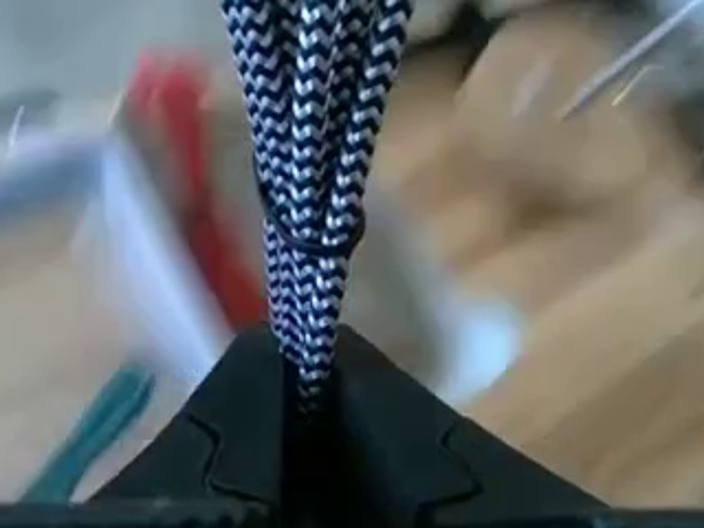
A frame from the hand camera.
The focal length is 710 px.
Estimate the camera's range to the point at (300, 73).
Roughly 7.0 cm.
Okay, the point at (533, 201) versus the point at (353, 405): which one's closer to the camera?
The point at (353, 405).
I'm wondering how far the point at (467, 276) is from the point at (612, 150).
Roughly 13.9 cm.
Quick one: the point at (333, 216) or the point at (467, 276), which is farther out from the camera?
The point at (467, 276).
